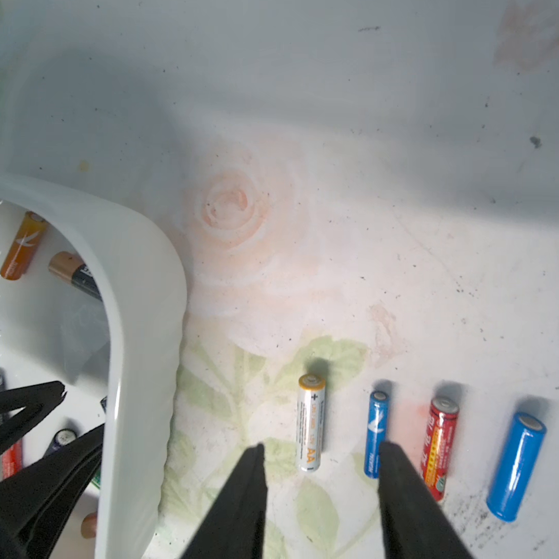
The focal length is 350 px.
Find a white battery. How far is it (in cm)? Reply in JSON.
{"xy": [310, 410], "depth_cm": 18.1}
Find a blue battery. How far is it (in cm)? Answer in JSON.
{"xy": [525, 438], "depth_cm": 16.1}
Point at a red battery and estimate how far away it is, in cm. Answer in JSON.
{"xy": [443, 412], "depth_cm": 16.8}
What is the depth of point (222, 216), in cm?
18.4
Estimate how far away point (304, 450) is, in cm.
18.5
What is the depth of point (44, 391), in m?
0.193
